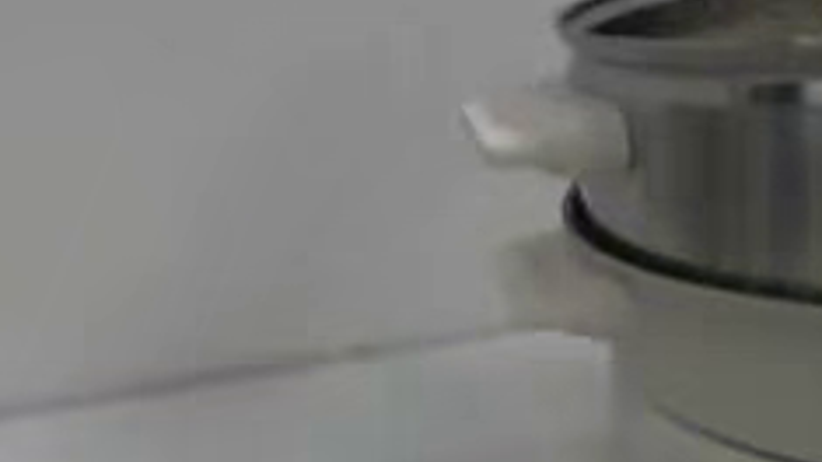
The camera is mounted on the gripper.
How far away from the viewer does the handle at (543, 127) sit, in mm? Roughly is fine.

About 373 mm.

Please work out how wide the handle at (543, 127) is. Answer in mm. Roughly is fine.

It's about 53 mm across.

